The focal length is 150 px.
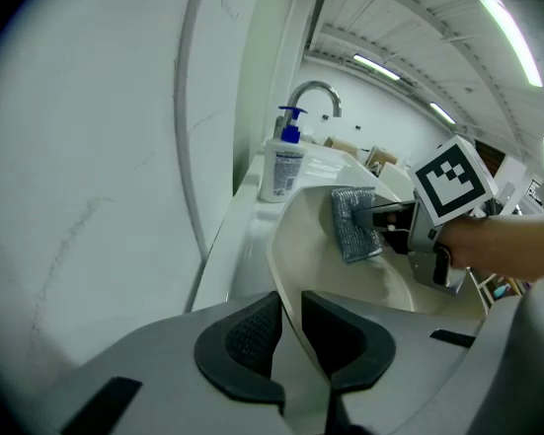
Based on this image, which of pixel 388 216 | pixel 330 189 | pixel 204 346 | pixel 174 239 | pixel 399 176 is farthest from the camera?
pixel 399 176

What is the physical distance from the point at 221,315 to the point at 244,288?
0.324ft

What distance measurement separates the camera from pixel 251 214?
201mm

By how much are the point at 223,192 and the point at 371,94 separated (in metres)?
5.333

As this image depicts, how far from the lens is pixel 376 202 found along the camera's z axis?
22.3 centimetres

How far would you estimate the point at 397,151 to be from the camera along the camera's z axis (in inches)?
145.40

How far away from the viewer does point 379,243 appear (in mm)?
211

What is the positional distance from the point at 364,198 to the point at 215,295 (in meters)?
0.247

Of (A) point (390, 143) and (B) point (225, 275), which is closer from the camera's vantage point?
(B) point (225, 275)

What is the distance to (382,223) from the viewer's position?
0.165m

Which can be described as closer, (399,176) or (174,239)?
(174,239)

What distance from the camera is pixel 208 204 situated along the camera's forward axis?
130mm

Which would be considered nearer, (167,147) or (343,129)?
(167,147)

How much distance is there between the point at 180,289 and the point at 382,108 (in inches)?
218.65

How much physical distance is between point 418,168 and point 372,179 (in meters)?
0.549

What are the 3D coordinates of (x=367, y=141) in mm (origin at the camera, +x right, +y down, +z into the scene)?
(2901, -2388, 3773)

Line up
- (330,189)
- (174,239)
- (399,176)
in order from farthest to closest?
1. (399,176)
2. (330,189)
3. (174,239)

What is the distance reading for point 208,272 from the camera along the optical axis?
0.125 metres

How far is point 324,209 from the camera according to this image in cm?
21.3

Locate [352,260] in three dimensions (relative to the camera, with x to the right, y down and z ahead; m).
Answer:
(0.124, 0.068, 0.206)

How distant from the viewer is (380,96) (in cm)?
294.0

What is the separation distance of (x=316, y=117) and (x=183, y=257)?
478.7cm

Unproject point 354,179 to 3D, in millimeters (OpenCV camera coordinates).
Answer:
(384, -183, 622)
